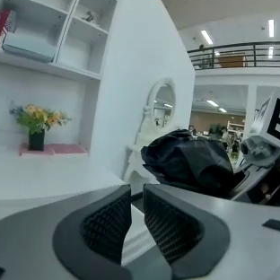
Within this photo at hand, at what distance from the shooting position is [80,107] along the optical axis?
960mm

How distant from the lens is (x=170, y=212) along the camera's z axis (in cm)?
8.7

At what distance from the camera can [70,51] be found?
2.562 ft

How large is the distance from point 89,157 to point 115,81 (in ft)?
2.28

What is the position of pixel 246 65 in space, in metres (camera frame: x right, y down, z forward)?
(3.322, -2.165, 3.178)

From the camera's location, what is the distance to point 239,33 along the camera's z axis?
349.6 centimetres

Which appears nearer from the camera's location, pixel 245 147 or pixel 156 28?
pixel 245 147

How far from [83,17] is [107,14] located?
0.23m

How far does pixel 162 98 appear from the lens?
1684mm

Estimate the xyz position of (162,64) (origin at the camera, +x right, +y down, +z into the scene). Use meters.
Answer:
(0.295, -0.944, 1.522)

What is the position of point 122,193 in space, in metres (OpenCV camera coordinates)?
(-0.012, 0.038, 0.095)

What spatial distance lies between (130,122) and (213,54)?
4297 mm

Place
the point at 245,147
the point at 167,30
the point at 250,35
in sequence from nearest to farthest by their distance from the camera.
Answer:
the point at 245,147
the point at 167,30
the point at 250,35

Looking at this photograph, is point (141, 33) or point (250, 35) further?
point (250, 35)

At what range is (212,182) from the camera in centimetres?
14.8

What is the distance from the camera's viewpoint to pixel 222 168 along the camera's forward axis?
148 mm

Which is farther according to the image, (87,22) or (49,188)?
(87,22)

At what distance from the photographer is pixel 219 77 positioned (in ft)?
11.86

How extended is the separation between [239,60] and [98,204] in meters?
5.12

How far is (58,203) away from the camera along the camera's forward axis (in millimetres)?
74

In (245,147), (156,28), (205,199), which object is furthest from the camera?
(156,28)

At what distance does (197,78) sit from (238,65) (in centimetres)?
138.2

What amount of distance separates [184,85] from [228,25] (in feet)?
14.73
